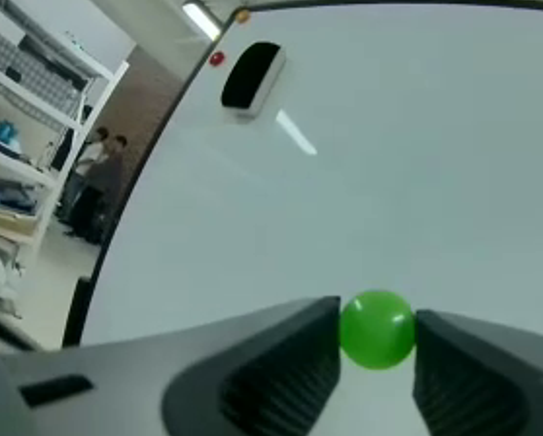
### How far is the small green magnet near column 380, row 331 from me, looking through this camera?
About 10.8 cm from the camera.

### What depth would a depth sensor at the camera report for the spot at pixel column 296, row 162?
33.7 cm, roughly.

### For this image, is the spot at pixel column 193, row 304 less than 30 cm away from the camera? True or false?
False.

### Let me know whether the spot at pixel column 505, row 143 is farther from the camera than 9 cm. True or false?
True.

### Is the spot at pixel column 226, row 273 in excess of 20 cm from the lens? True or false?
True.

